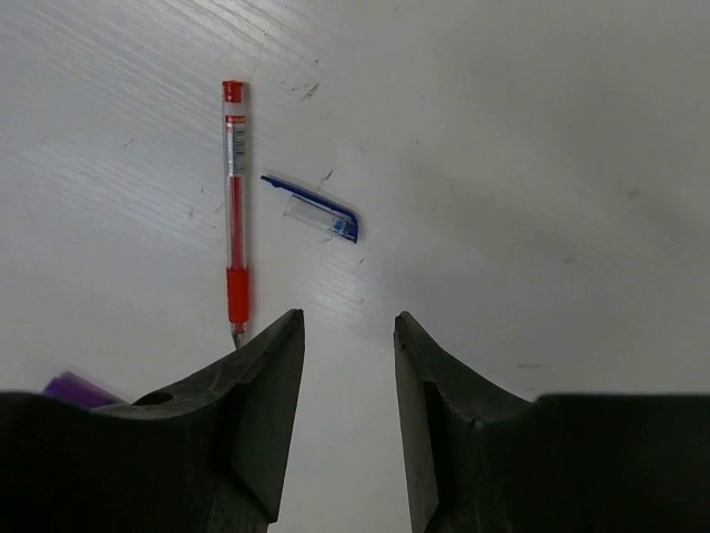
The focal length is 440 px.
What's the distance from my viewpoint to the spot at pixel 506,66?
17.0 cm

Measure how far the spot at pixel 657,99 and the spot at pixel 18,310 are from each other.
32.1 cm

What's the distance from my viewpoint to the spot at pixel 18,310?
22.9 cm

Can you tell if the spot at pixel 352,502 is more than 56 cm away from the camera?
no

